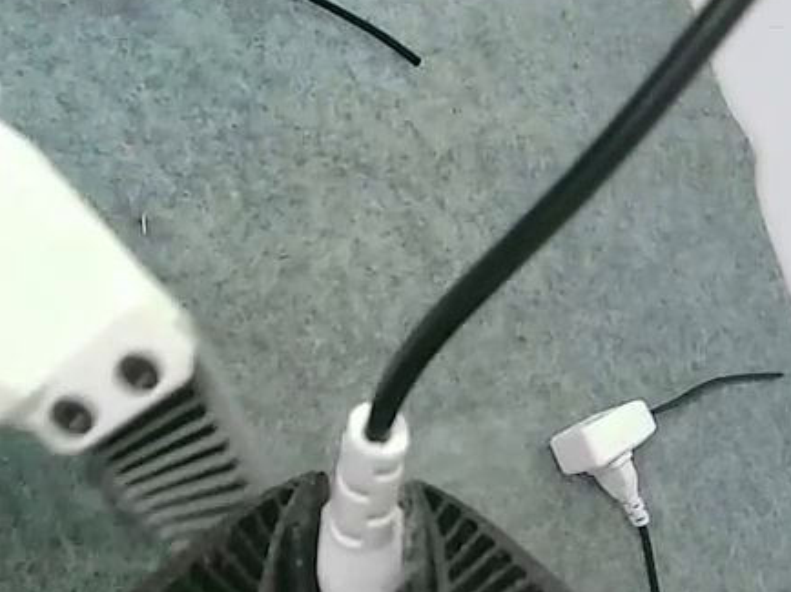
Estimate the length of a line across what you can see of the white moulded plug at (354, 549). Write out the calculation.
Physical span ~ 1.1 cm
Edge pixels: (318, 549), (403, 549)
Apparent span = 403 - 318 = 85 px
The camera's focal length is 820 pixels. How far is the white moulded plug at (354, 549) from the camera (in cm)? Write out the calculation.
Depth = focal length * physical span / apparent span = 820 * 1.1 / 85 = 10.6 cm
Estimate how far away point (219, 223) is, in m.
0.371
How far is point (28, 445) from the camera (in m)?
0.310
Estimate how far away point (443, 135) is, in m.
0.442
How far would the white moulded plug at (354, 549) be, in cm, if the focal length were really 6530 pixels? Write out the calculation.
Depth = focal length * physical span / apparent span = 6530 * 1.1 / 85 = 84.5 cm
